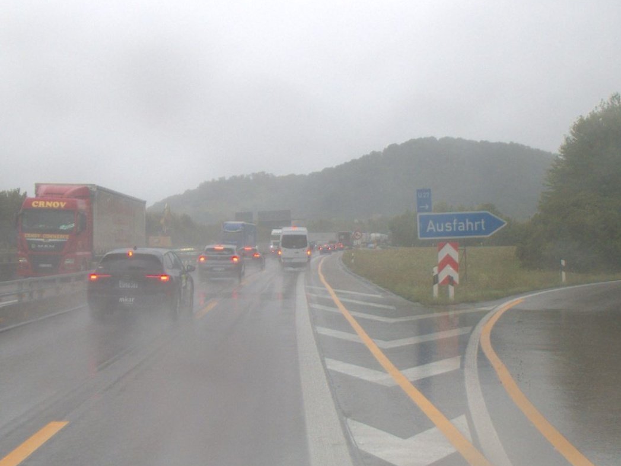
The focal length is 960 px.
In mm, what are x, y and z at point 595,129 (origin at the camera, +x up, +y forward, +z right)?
(6640, 64886, 19251)

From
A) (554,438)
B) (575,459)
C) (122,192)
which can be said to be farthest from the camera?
(122,192)

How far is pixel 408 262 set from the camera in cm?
2869

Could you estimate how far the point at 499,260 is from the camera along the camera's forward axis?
28400 mm

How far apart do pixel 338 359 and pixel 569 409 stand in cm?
681

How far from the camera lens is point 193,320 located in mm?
17760

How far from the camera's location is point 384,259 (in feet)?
94.4

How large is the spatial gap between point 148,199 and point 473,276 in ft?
44.3

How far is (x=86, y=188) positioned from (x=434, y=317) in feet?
65.9

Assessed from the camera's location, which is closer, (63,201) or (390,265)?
(390,265)

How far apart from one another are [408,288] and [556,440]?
69.0 ft

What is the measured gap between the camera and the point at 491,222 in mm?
36919

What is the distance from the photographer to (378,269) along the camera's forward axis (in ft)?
94.3

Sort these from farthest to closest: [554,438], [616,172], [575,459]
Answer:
[616,172] > [554,438] > [575,459]

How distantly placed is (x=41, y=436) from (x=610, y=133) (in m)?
62.5

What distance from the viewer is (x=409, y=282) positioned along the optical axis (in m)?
28.7

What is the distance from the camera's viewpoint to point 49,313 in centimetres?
2004

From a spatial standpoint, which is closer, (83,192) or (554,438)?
(554,438)

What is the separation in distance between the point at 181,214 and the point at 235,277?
2125cm

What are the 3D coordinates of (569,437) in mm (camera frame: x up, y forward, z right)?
(-1596, 7855, 2121)

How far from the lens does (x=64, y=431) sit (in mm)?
7807

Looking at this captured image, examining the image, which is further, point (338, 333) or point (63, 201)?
point (63, 201)

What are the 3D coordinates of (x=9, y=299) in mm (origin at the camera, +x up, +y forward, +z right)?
(-1130, 17097, -5383)
